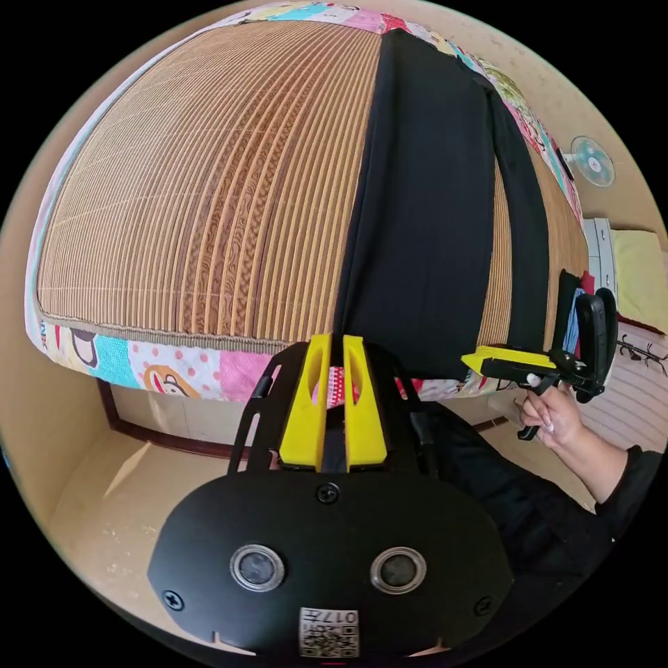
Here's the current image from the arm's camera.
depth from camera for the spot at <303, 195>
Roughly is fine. about 7 in
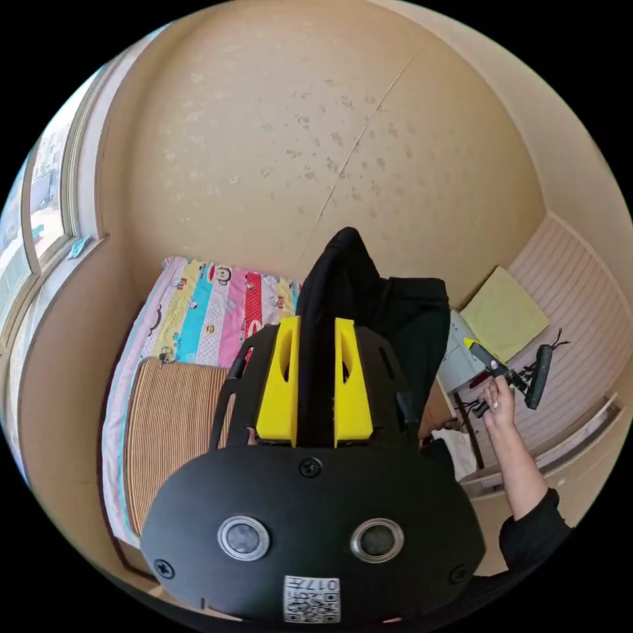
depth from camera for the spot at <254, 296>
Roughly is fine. about 50 in
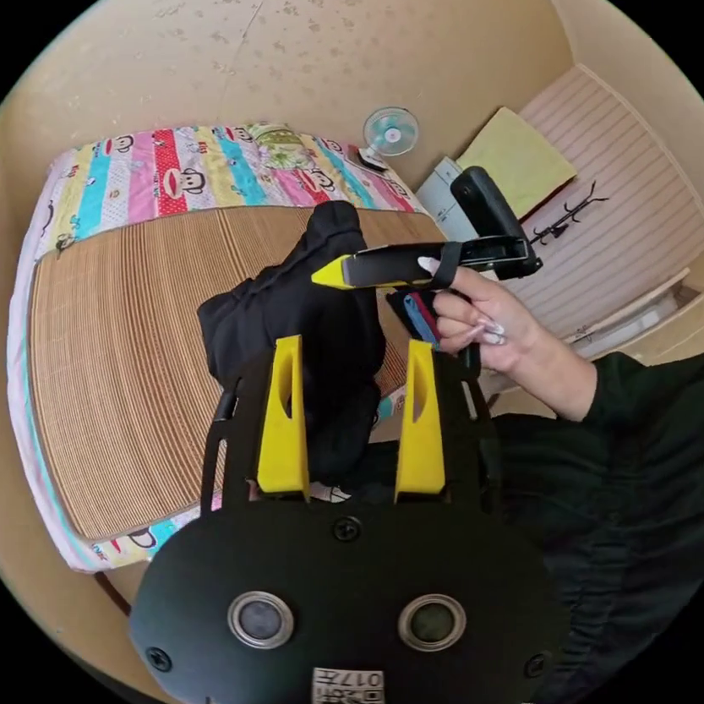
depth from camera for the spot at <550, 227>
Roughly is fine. about 70 in
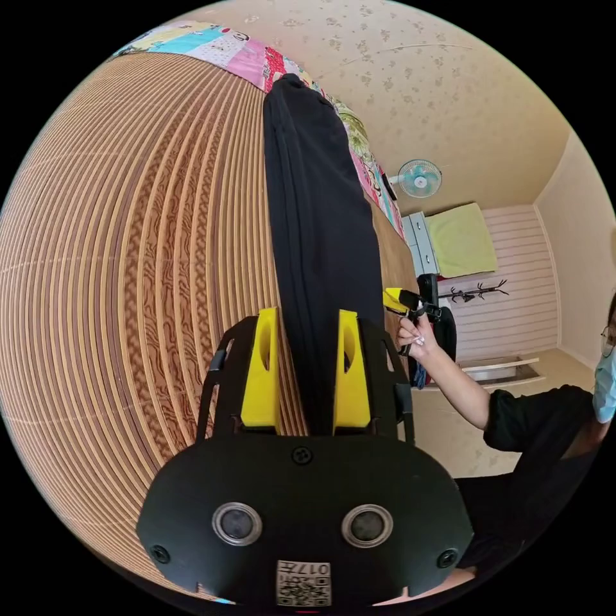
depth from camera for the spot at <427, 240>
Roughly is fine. about 83 in
